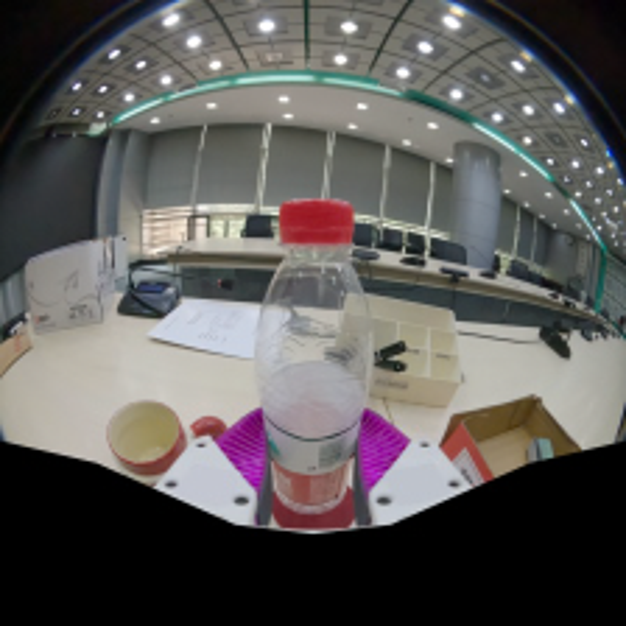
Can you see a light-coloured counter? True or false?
true
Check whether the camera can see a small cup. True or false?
true
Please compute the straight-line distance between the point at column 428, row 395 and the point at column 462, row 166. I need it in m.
4.37
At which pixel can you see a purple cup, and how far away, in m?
not in this picture
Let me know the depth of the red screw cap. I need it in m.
0.08
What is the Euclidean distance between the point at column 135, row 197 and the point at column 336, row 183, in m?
4.03
